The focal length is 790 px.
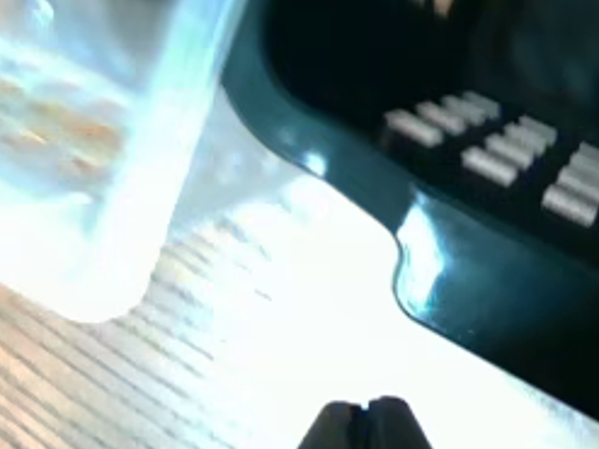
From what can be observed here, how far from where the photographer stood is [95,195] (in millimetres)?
125

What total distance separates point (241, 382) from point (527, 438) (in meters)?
0.073

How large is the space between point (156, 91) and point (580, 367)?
6.1cm

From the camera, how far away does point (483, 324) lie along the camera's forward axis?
0.084 metres

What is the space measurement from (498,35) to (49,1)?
12.3 centimetres

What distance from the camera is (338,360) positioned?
195 mm

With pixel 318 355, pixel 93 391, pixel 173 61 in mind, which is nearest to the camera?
pixel 173 61

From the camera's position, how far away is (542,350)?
0.082 m

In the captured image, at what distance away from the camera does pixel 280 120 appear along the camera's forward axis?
0.318 ft

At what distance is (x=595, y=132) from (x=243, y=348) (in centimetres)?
10.1

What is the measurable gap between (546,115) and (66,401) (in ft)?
0.501

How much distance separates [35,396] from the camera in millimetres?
234

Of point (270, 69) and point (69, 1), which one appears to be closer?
point (270, 69)

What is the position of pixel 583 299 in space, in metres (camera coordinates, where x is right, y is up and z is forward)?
(0.029, -0.008, 0.080)

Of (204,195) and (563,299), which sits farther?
(204,195)

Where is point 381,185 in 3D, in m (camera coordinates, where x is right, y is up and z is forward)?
(0.009, 0.004, 0.088)

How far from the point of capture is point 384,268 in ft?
0.613

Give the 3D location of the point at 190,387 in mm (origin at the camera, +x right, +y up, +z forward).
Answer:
(-28, -42, 213)

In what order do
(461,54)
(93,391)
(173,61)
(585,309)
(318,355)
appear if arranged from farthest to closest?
1. (93,391)
2. (318,355)
3. (461,54)
4. (173,61)
5. (585,309)

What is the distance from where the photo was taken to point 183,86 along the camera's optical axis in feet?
0.332

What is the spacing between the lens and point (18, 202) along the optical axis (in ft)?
0.386

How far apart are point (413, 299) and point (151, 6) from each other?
0.144 meters
